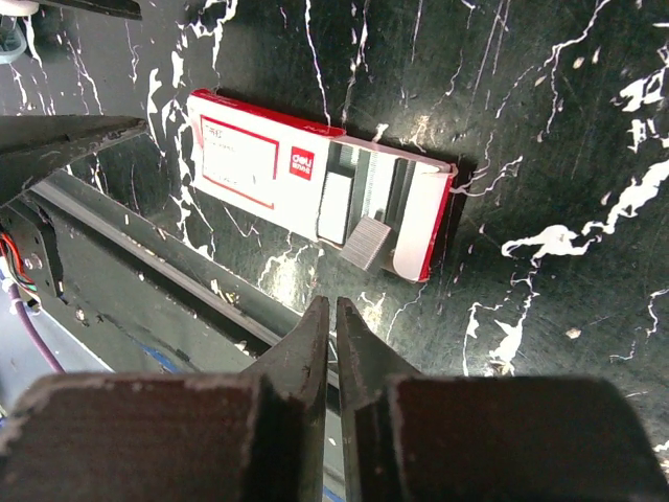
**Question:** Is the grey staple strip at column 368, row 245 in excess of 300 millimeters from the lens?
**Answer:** No.

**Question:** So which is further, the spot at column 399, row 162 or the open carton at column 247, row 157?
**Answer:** The open carton at column 247, row 157.

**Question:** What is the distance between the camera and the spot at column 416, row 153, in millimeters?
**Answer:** 130 millimeters.

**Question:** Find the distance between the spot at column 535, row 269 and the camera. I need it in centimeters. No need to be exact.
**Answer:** 12 centimeters.

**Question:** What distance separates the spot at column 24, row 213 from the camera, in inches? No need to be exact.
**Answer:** 12 inches.

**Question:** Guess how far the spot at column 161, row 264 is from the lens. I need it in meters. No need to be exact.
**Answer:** 0.27 meters.

